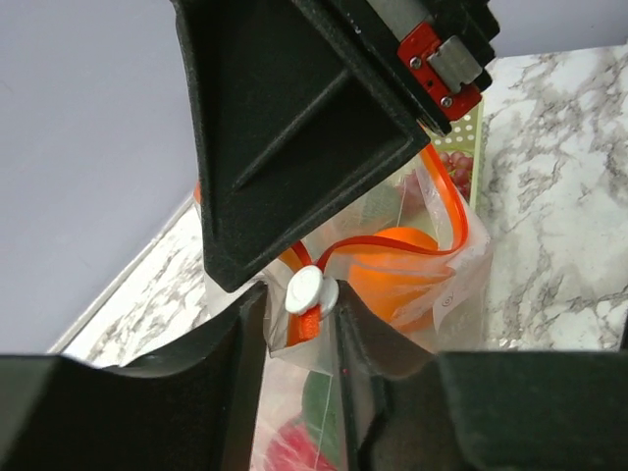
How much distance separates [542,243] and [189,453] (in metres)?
0.430

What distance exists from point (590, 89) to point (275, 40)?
585mm

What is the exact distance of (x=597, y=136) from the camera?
46.0 centimetres

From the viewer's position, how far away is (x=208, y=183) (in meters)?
0.111

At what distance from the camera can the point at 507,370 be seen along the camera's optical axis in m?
0.033

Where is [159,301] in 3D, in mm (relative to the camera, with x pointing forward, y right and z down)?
(617, -255, 98)

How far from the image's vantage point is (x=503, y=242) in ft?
1.391

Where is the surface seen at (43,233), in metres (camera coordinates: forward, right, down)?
(0.631, -0.454, -0.013)

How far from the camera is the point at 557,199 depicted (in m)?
0.429

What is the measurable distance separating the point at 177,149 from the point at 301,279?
734 mm

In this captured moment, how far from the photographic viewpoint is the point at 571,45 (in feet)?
1.967

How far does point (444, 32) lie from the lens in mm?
77

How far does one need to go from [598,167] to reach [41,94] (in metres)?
0.780

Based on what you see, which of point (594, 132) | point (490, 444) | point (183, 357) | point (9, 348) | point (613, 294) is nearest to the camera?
point (490, 444)

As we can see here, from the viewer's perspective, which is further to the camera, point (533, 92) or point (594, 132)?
point (533, 92)

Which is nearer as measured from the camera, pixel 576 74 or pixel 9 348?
pixel 576 74

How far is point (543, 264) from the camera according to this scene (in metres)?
0.389

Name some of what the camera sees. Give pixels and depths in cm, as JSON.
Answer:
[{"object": "white slider", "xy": [312, 290], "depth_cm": 12.1}]
